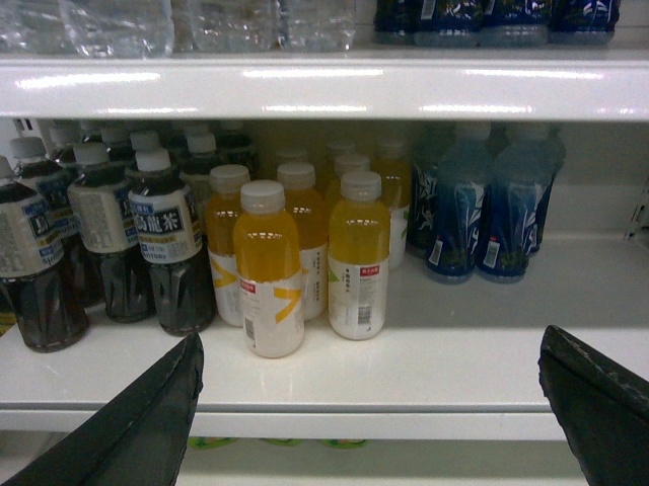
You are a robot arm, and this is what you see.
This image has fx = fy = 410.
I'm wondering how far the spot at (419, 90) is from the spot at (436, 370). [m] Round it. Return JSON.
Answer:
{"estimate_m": 0.30}
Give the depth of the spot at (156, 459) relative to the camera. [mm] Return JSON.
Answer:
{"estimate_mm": 76}
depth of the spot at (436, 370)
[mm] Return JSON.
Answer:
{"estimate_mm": 426}
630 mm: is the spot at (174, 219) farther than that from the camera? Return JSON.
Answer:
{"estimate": false}
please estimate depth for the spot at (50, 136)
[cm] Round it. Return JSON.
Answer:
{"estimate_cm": 49}
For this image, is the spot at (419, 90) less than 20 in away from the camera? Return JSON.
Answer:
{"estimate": true}
